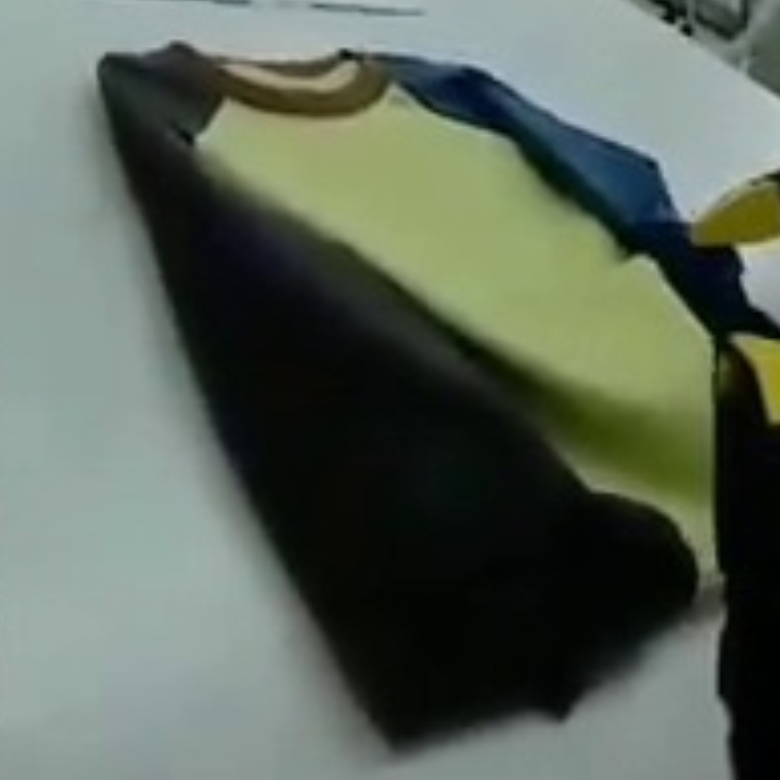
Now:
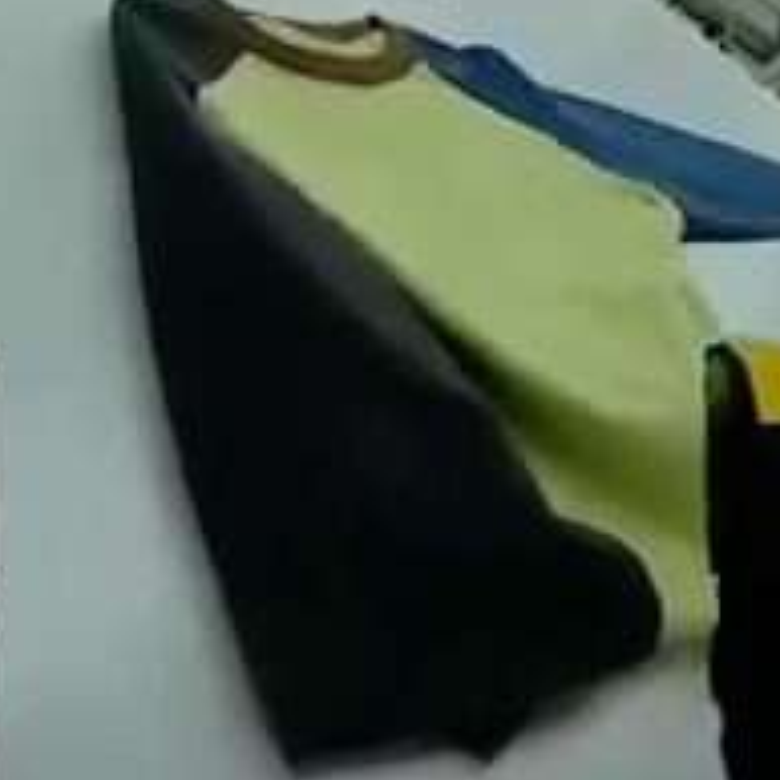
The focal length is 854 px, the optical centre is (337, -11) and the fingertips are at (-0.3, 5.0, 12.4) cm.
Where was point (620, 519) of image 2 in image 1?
[648, 488]
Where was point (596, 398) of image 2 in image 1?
[610, 385]
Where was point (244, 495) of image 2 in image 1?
[300, 502]
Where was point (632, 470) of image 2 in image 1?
[654, 447]
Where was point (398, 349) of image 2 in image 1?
[419, 359]
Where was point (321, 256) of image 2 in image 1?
[333, 280]
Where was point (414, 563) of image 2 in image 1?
[464, 546]
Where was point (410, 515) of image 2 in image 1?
[454, 504]
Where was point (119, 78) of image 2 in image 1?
[115, 134]
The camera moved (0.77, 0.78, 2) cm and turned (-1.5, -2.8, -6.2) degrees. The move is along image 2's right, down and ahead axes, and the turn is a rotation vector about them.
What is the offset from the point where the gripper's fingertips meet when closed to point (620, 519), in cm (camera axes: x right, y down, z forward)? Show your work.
Match in image 1: (648, 488)
Lens distortion: too large to triangulate
Estimated depth ~ 22.2 cm
Right of the camera ~ 9.0 cm
Down from the camera ~ 16.8 cm
From the fingertips = (right, down, depth) - fingertips = (9.0, 16.8, 22.2) - (-0.3, 5.0, 12.4) = (9.3, 11.8, 9.8) cm
Between the fingers? no
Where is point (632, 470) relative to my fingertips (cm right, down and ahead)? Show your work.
Match in image 1: (654, 447)
Lens distortion: too large to triangulate
Estimated depth ~ 22.9 cm
Right of the camera ~ 9.4 cm
Down from the camera ~ 15.4 cm
From the fingertips = (right, down, depth) - fingertips = (9.4, 15.4, 22.9) - (-0.3, 5.0, 12.4) = (9.7, 10.4, 10.5) cm
Between the fingers? no
